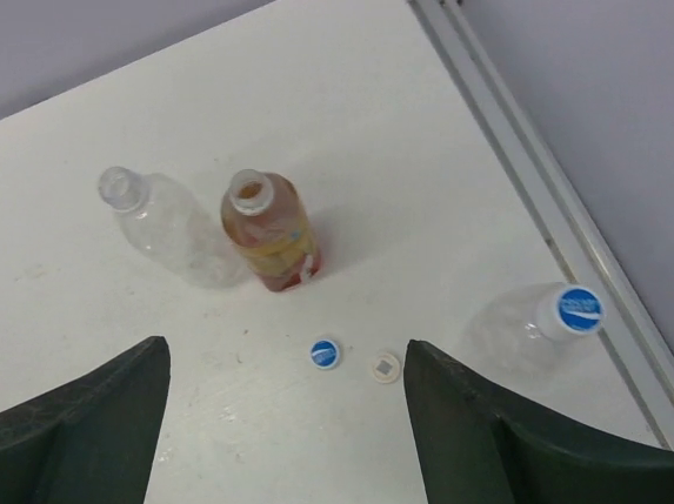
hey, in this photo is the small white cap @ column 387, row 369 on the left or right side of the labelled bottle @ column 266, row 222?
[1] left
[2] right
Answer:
2
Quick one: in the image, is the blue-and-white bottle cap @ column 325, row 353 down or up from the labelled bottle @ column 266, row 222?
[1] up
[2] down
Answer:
2
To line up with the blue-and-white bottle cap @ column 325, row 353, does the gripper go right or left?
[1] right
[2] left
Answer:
1
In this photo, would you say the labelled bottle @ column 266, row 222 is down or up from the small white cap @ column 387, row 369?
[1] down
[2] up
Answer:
2
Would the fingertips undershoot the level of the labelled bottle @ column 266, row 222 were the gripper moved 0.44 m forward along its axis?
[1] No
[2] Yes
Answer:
1
